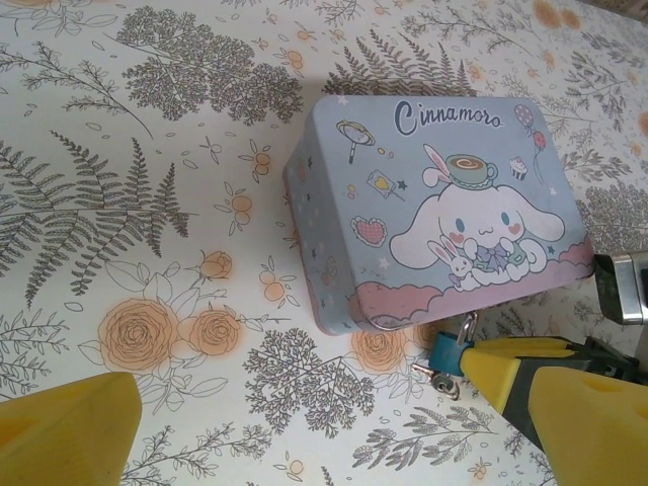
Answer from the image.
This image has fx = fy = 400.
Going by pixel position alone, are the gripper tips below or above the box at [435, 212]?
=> Below.
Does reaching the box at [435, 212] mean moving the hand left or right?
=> Right.
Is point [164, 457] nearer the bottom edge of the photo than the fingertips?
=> Yes.
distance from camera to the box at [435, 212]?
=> About 215 millimeters.
